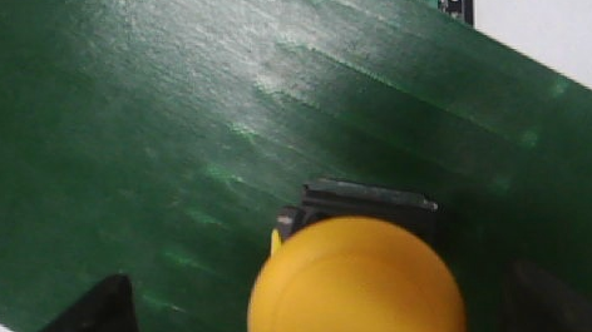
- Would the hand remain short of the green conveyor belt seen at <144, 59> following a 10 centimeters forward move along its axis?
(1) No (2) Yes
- 1
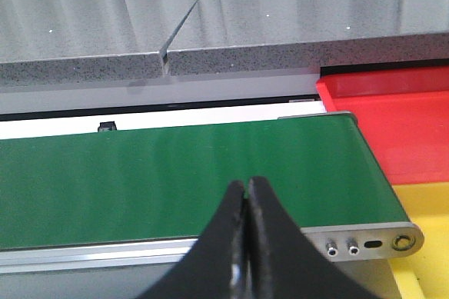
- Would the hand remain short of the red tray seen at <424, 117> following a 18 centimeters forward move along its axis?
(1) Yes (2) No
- 1
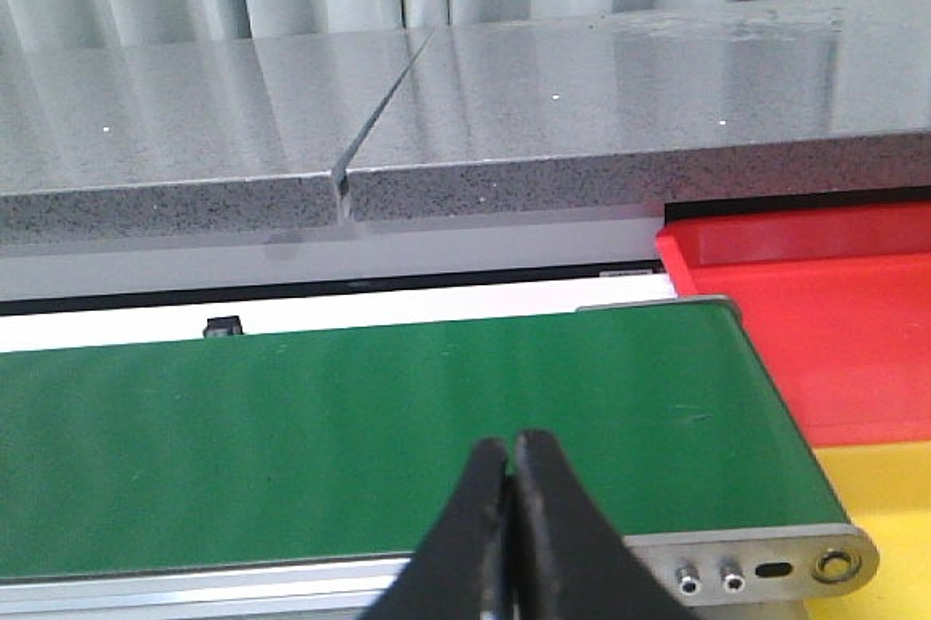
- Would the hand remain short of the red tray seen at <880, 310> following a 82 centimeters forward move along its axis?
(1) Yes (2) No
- 2
